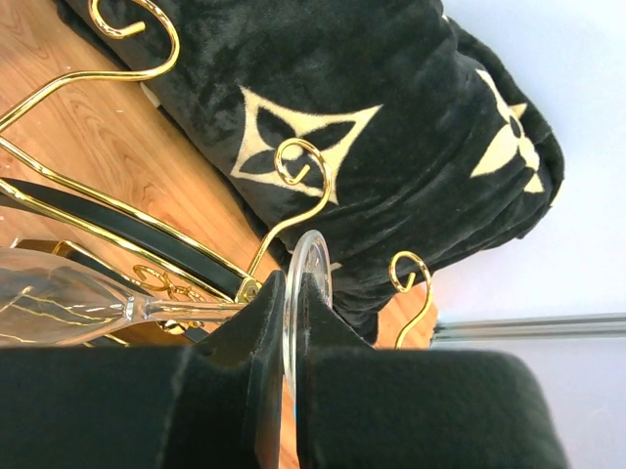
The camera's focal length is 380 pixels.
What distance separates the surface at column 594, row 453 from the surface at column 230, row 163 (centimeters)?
64.9 cm

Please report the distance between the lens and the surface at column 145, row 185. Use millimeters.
449 mm

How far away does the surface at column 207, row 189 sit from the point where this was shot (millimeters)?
509 mm

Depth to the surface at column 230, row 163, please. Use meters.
0.425 m

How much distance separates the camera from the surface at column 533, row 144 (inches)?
19.9 in

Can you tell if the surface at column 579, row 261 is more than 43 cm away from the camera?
yep

